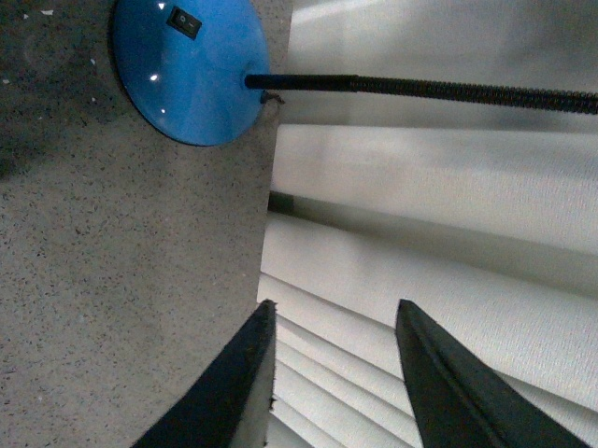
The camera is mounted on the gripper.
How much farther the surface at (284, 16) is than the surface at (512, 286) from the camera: 11 centimeters.
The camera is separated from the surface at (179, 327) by 35 centimeters.
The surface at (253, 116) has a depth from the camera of 35 centimeters.
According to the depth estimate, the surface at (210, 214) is 35 centimeters from the camera.
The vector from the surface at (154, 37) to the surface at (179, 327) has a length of 24 centimeters.
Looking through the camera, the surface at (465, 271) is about 28 centimeters away.
